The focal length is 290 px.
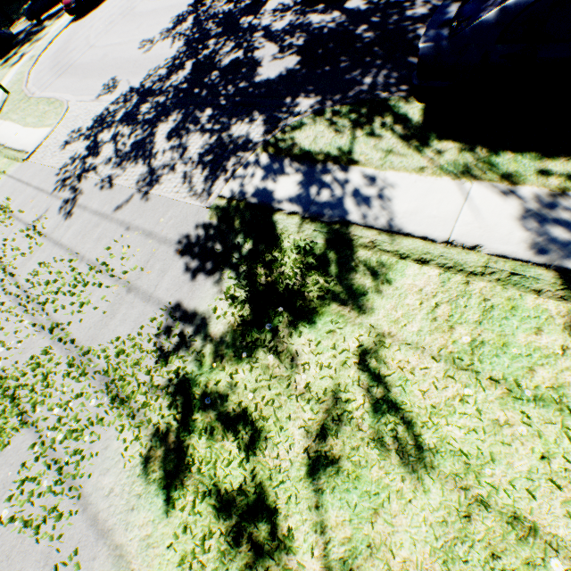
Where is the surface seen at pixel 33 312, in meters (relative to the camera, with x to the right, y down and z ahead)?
(-5.46, 0.59, 6.18)

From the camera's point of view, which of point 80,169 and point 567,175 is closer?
point 567,175

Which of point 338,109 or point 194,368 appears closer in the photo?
point 194,368

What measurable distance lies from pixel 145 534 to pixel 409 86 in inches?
332

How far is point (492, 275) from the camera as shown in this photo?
348 cm

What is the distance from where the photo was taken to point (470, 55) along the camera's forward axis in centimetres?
396

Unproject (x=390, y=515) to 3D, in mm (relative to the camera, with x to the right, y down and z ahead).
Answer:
(1023, 2243, 2787)

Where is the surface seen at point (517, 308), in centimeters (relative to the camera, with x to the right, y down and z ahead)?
(266, 26, 328)

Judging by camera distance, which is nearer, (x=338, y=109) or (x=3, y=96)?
(x=338, y=109)

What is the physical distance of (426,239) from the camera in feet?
12.9

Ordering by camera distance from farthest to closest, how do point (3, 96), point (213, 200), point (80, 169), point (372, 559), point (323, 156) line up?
point (3, 96)
point (80, 169)
point (213, 200)
point (323, 156)
point (372, 559)

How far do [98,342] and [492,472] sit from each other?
5.92m

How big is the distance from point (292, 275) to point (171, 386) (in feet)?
8.03

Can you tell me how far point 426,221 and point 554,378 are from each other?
230 cm

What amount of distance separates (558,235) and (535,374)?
173cm

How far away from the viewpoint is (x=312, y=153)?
18.2 ft

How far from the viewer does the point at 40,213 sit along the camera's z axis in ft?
27.2

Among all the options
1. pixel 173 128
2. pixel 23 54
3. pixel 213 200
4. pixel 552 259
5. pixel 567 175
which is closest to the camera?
pixel 552 259

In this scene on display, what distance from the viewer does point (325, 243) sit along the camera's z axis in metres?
4.57

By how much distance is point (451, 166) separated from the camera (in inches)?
171

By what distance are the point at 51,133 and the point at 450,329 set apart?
15.0 metres

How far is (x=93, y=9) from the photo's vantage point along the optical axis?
21.6 metres

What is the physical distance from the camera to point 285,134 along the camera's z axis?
6.11 meters
